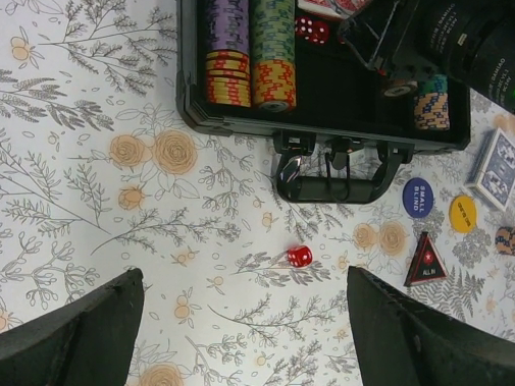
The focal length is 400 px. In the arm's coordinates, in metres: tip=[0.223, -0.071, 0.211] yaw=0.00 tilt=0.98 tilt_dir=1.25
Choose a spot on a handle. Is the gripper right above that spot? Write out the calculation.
Handle: at (296, 188)
Going straight down, the gripper lands at: (142, 258)
Offset right in the image ≈ 0.138 m
Offset up in the image ≈ 0.064 m
Image right, in the arm's axes = (cos(yaw), sin(yaw)) = (cos(0.00), sin(0.00)) = (1.000, 0.000)
Image up, in the arm's axes = (-sin(yaw), cos(yaw)) = (0.000, 1.000)
Move = offset right * image right + offset up * image up = 0.138 * (1.000, 0.000) + 0.064 * (0.000, 1.000) = (0.138, 0.064) m
Goal = tip + move = (0.223, -0.071) + (0.138, 0.064) = (0.361, -0.007) m
Distance to move = sqrt(0.138^2 + 0.064^2) = 0.152 m
Lined up (within 0.02 m)? 0.152 >= 0.02, so no
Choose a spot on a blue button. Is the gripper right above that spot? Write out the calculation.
Blue button: at (418, 194)
Going straight down, the gripper lands at: (142, 258)
Offset right in the image ≈ 0.318 m
Offset up in the image ≈ 0.071 m
Image right, in the arm's axes = (cos(yaw), sin(yaw)) = (cos(0.00), sin(0.00)) = (1.000, 0.000)
Image up, in the arm's axes = (-sin(yaw), cos(yaw)) = (0.000, 1.000)
Move = offset right * image right + offset up * image up = 0.318 * (1.000, 0.000) + 0.071 * (0.000, 1.000) = (0.318, 0.071) m
Goal = tip + move = (0.223, -0.071) + (0.318, 0.071) = (0.541, 0.000) m
Distance to move = sqrt(0.318^2 + 0.071^2) = 0.326 m
Lined up (within 0.02 m)? 0.326 >= 0.02, so no
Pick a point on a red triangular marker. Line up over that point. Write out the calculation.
Red triangular marker: at (427, 268)
Going straight down, the gripper lands at: (142, 258)
Offset right in the image ≈ 0.328 m
Offset up in the image ≈ -0.017 m
Image right, in the arm's axes = (cos(yaw), sin(yaw)) = (cos(0.00), sin(0.00)) = (1.000, 0.000)
Image up, in the arm's axes = (-sin(yaw), cos(yaw)) = (0.000, 1.000)
Move = offset right * image right + offset up * image up = 0.328 * (1.000, 0.000) + (-0.017) * (0.000, 1.000) = (0.328, -0.017) m
Goal = tip + move = (0.223, -0.071) + (0.328, -0.017) = (0.551, -0.088) m
Distance to move = sqrt(0.328^2 + (-0.017)^2) = 0.328 m
Lined up before the move (within 0.02 m)? 0.328 >= 0.02, so no
